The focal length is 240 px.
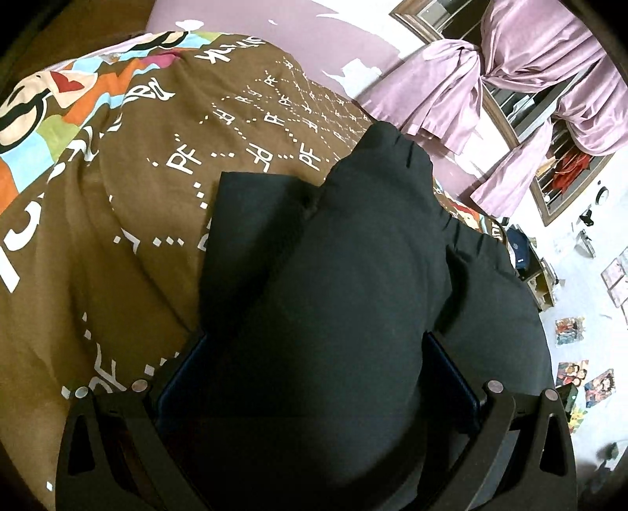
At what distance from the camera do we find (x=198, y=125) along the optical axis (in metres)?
0.196

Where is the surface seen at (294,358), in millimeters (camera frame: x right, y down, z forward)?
(-6, 28, 69)

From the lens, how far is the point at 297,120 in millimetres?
296

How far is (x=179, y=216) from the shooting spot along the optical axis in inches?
5.30

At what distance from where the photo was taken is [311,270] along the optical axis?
3.37 inches

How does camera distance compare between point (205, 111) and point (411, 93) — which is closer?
point (205, 111)

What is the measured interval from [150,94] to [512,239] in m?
1.711

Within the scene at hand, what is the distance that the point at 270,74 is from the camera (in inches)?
15.97

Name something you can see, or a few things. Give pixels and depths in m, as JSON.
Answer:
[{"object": "bed", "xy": [117, 236], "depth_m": 0.106}]

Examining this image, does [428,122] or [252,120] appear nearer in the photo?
[252,120]

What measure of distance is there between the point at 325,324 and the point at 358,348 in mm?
14

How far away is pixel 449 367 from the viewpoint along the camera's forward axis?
0.078 meters

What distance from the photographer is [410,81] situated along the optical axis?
0.649 meters

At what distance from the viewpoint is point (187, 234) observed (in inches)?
5.17

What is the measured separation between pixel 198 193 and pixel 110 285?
3.51 inches

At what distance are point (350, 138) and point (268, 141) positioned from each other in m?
0.402

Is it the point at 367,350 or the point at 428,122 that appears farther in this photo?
the point at 428,122

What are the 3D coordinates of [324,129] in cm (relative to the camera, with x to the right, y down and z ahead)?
(1.5, -21.2, 33.7)
